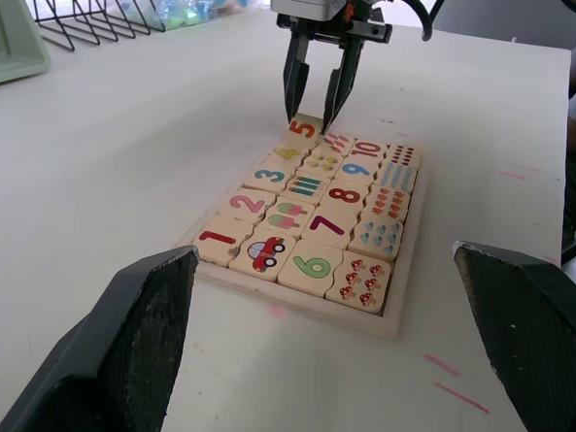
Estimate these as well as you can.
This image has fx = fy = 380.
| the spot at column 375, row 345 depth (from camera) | 17.4 centimetres |
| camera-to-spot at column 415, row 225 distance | 24.3 centimetres |
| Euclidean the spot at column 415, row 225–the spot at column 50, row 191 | 24.1 centimetres |
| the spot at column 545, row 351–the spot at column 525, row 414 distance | 1.6 centimetres |
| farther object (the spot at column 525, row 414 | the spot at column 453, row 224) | The spot at column 453, row 224 |
